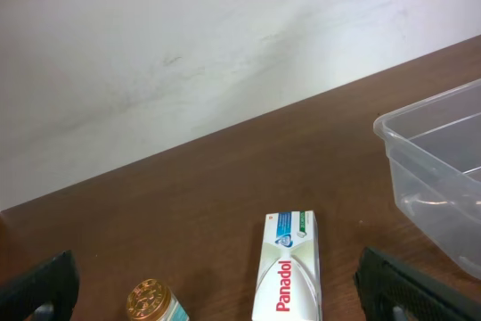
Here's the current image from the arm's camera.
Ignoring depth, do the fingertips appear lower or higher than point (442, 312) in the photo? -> The fingertips are higher in the photo.
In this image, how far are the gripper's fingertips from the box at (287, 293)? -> 16.6 centimeters away.
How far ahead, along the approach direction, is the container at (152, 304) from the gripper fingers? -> Looks like 8.4 centimeters.
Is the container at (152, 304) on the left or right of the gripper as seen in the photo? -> Should be left.
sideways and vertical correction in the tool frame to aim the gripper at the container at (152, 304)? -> Go 5.2 centimeters left and 13.1 centimeters down.
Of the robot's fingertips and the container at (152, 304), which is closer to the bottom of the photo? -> The container at (152, 304) is nearer the bottom of the photo than the robot's fingertips.
